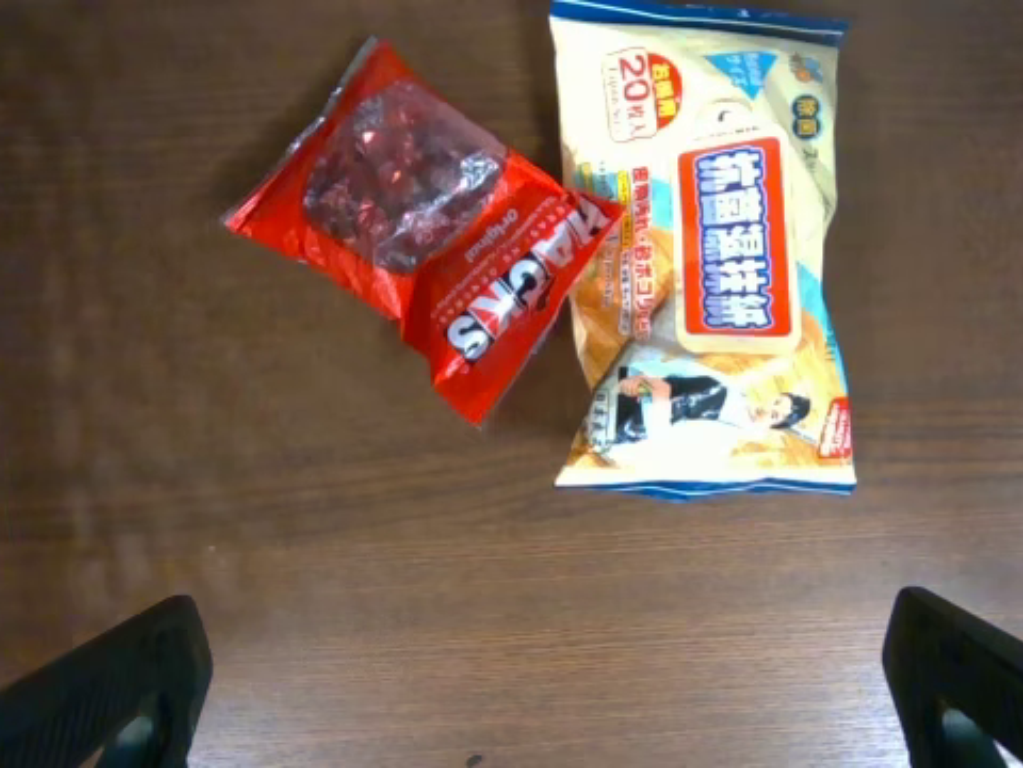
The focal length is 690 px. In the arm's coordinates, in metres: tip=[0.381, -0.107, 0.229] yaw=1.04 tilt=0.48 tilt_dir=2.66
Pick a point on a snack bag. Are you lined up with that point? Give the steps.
Snack bag: at (401, 201)
Going straight down, the gripper lands at: (559, 477)
Error right in the picture ≈ -0.069 m
Error up in the picture ≈ 0.118 m
Picture right, in the arm's axes = (cos(yaw), sin(yaw)) = (cos(1.04), sin(1.04)) = (0.506, 0.862)
Picture up, in the arm's axes = (-sin(yaw), cos(yaw)) = (-0.862, 0.506)
Move = error right * picture right + error up * picture up = -0.069 * (0.506, 0.862) + 0.118 * (-0.862, 0.506) = (-0.137, 0.000) m
Goal = tip + move = (0.381, -0.107) + (-0.137, 0.000) = (0.244, -0.107) m
Distance to move = sqrt((-0.137)^2 + 0.000^2) = 0.137 m
Lined up (within 0.02 m)? 0.137 >= 0.02, so no
